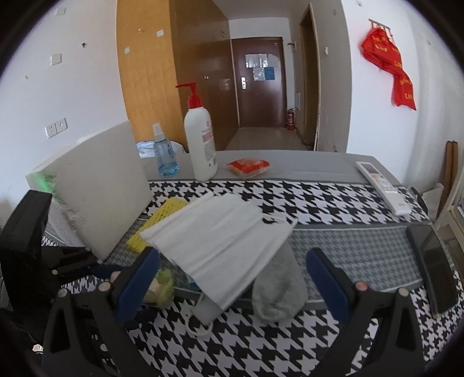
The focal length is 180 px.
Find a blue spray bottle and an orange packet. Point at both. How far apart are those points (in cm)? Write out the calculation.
Blue spray bottle: pixel (163, 153), depth ≈ 37.4 cm
Orange packet: pixel (248, 166), depth ≈ 34.5 cm
Offset across the image ≈ 19.1 cm
Depth offset = 37.4 - 34.5 = 2.9 cm
Total distance = sqrt(offset across the image^2 + depth offset^2) = sqrt(19.1^2 + 2.9^2) = 19.3 cm
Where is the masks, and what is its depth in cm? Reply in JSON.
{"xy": [220, 240], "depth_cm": 17.8}
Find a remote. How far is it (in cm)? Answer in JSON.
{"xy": [382, 185], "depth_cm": 25.3}
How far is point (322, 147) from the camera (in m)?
1.67
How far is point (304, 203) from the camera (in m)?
0.27
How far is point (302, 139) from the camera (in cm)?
266.0
